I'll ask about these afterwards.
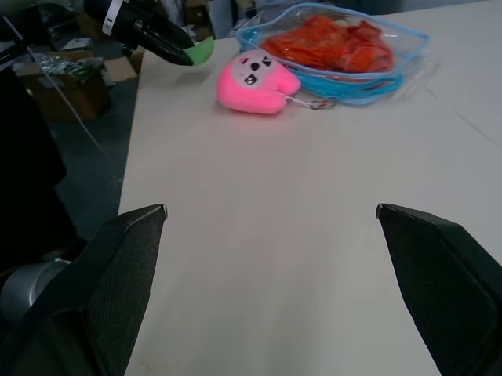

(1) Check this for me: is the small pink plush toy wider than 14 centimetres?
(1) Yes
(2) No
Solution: 2
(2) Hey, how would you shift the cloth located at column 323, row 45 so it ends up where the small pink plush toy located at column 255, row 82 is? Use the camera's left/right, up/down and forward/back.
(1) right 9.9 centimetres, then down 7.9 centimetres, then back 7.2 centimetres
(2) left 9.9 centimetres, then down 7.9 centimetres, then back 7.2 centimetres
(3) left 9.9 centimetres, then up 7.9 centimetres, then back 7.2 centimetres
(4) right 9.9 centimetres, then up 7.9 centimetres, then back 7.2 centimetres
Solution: 2
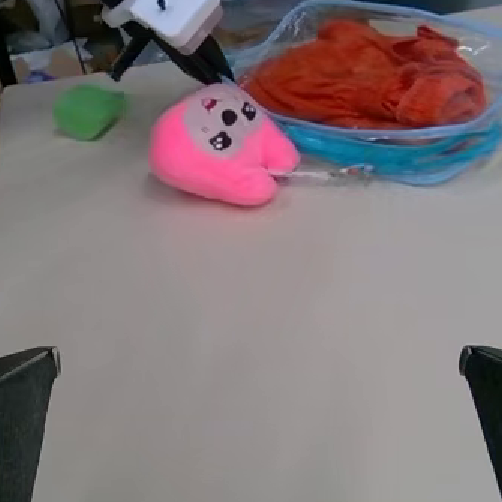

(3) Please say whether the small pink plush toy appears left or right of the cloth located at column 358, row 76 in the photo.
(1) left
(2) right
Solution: 1
